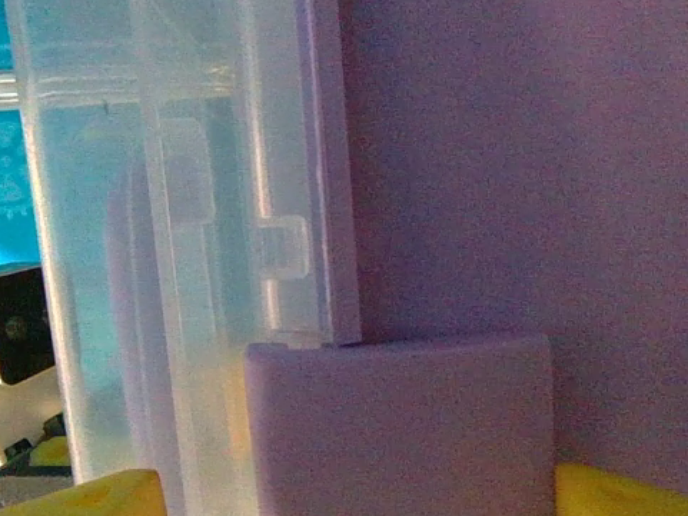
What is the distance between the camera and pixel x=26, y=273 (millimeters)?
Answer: 212
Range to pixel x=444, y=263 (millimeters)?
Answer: 89
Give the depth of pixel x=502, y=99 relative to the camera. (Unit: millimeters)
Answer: 89
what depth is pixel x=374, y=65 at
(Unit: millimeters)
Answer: 88
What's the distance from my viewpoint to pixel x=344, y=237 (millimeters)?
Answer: 85
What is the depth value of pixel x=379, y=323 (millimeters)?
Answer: 87
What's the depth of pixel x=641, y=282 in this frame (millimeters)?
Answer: 91
